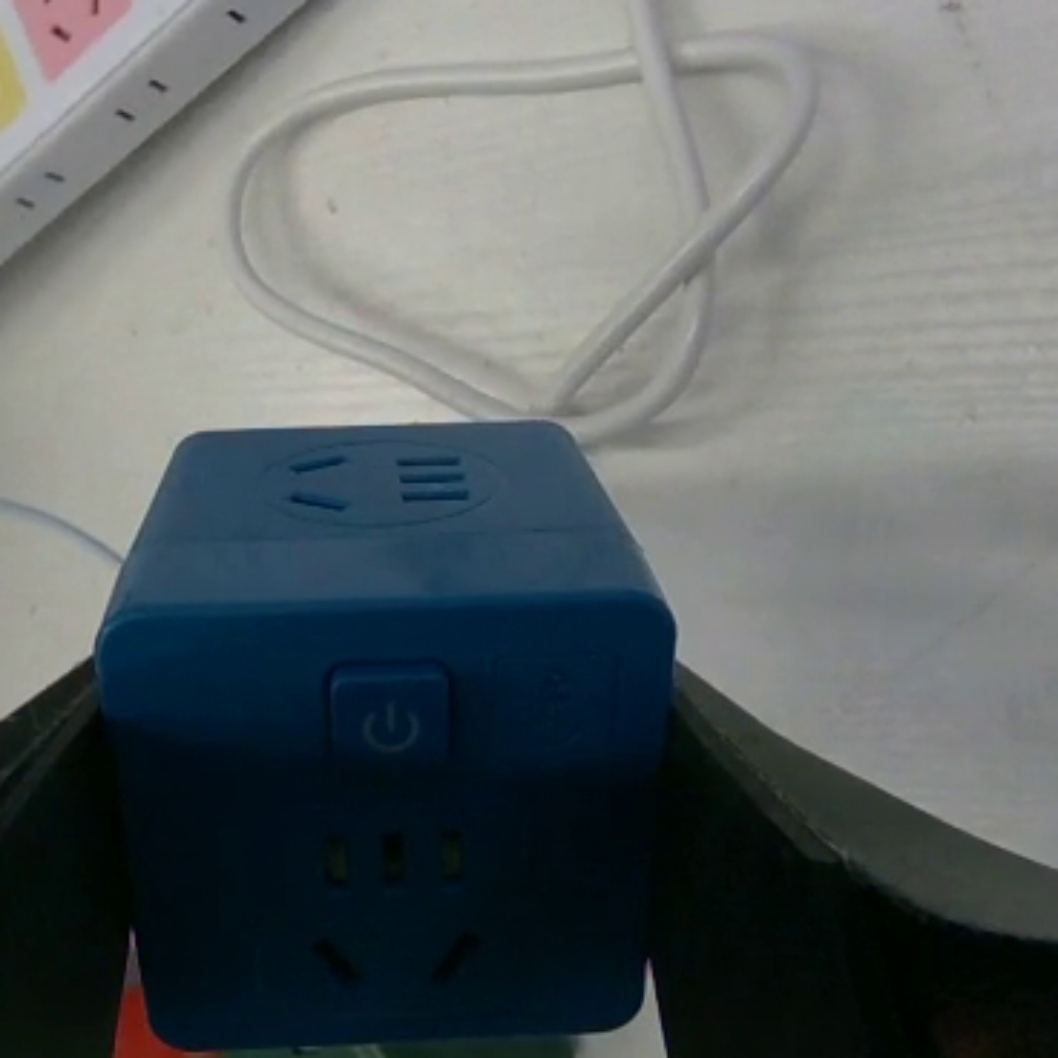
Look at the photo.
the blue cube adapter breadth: 5.5 cm
